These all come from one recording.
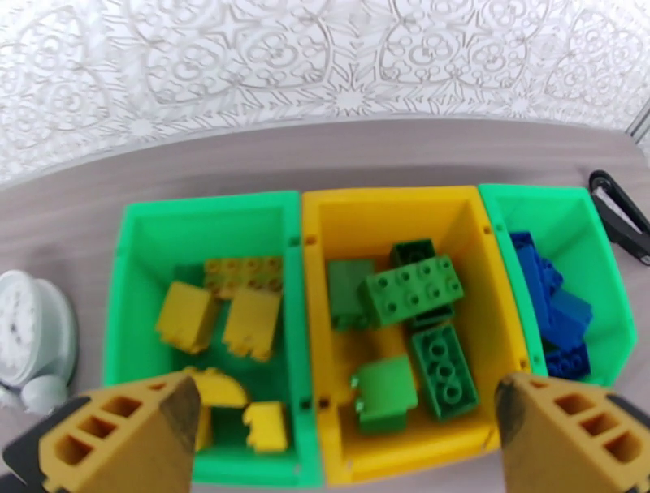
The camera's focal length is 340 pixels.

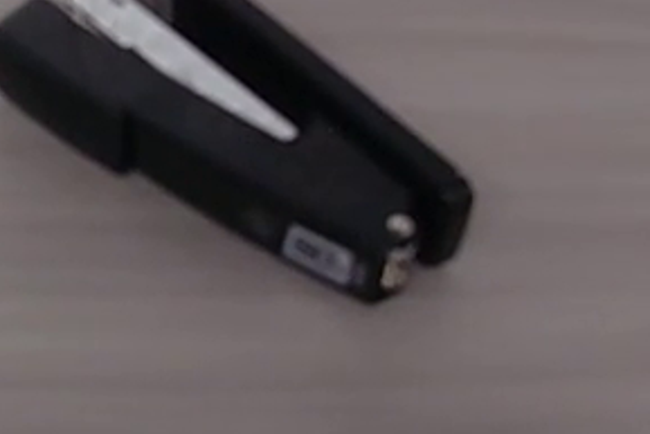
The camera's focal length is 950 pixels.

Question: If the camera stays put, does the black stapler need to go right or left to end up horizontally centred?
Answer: right

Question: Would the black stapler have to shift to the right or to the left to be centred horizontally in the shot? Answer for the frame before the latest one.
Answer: left

